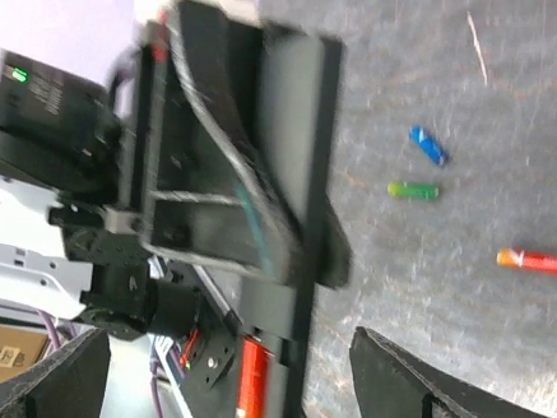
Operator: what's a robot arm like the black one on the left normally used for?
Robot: it's used for moving and handling things automatically.
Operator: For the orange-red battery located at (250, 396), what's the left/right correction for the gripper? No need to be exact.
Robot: From here, 8 mm to the right.
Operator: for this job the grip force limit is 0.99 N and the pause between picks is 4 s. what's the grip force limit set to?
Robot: 0.99 N
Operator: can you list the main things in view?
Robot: black robot arm, gripper fingers, small blue, green and orange cylinders, speckled grey surface
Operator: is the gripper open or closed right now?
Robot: the gripper is open.
